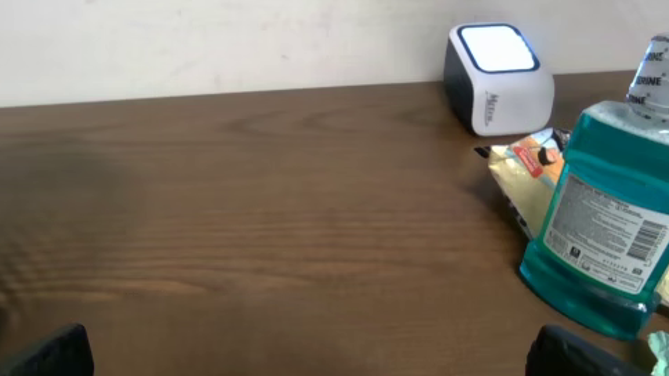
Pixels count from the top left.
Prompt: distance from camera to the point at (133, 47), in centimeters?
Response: I'd say 54.4 cm.

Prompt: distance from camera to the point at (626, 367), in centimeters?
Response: I'd say 7.6 cm.

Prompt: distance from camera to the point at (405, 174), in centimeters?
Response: I'd say 43.2 cm.

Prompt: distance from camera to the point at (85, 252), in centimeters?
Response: I'd say 33.9 cm.

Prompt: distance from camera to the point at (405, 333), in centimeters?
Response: I'd say 28.5 cm.

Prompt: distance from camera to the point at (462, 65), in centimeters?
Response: I'd say 49.0 cm.

